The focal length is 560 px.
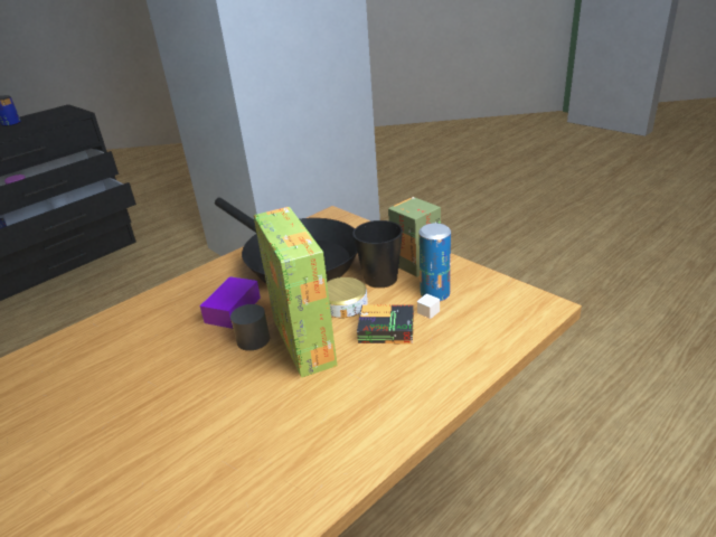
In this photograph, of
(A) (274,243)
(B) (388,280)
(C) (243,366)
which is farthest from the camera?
(B) (388,280)

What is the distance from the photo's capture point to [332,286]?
3.267 feet

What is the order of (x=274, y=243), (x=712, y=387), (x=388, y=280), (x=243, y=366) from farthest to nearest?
(x=712, y=387), (x=388, y=280), (x=243, y=366), (x=274, y=243)

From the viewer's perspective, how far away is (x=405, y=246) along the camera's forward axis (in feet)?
3.456

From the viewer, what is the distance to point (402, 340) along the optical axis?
2.943 ft

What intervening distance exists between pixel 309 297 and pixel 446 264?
0.280 m

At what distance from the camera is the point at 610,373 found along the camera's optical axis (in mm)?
1719

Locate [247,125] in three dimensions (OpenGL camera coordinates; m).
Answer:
(-0.385, 0.499, -1.956)

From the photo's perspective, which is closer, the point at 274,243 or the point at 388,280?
the point at 274,243

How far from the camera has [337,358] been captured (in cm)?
88.3

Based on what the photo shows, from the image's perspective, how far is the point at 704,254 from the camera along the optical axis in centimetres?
224.2

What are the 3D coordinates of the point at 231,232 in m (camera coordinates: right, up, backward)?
(-0.533, 0.153, -2.350)

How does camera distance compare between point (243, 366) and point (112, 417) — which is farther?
point (243, 366)

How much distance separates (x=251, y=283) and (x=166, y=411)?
287 millimetres

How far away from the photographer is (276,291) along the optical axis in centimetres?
85.2

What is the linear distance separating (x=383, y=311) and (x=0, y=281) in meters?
2.062

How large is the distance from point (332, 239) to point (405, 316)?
0.341 meters

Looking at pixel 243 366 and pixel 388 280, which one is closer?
pixel 243 366

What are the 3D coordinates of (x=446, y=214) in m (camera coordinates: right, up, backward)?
(0.433, 0.264, -2.722)

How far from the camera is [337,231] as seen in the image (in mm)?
1194

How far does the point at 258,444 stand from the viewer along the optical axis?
29.39 inches

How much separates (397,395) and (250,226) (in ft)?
1.864

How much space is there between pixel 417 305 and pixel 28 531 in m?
0.625
